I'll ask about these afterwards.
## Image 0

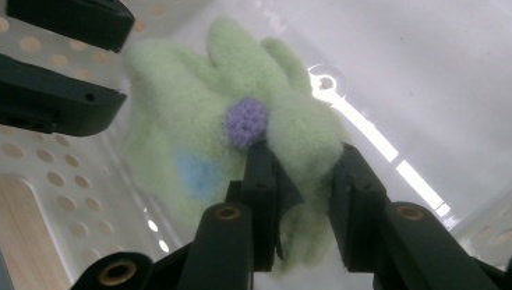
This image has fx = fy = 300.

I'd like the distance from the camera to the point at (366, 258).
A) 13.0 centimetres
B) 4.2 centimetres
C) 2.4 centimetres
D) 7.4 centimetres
D) 7.4 centimetres
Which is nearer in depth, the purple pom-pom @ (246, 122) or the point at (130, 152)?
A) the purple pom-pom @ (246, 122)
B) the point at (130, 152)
A) the purple pom-pom @ (246, 122)
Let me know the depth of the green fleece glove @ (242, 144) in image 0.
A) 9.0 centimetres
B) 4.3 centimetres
A) 9.0 centimetres
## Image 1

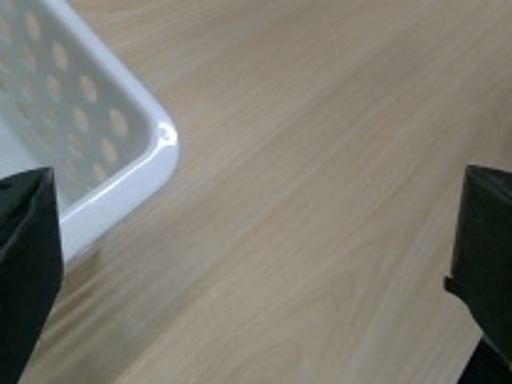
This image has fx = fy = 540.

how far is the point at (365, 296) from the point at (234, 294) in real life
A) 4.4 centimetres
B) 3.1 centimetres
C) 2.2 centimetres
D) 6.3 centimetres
D) 6.3 centimetres
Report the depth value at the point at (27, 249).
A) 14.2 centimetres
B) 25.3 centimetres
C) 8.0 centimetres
C) 8.0 centimetres
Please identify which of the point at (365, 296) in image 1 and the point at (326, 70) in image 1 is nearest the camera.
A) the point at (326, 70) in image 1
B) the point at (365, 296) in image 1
B) the point at (365, 296) in image 1
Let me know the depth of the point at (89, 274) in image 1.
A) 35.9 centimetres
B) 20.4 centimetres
B) 20.4 centimetres
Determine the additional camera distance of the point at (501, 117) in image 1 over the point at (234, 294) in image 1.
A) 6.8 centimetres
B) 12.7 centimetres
B) 12.7 centimetres
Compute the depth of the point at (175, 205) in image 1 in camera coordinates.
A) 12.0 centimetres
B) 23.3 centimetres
B) 23.3 centimetres
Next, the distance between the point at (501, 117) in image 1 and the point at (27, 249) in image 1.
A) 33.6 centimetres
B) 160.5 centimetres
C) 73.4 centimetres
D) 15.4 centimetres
A) 33.6 centimetres
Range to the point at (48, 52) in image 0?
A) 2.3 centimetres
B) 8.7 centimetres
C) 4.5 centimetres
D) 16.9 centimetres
D) 16.9 centimetres
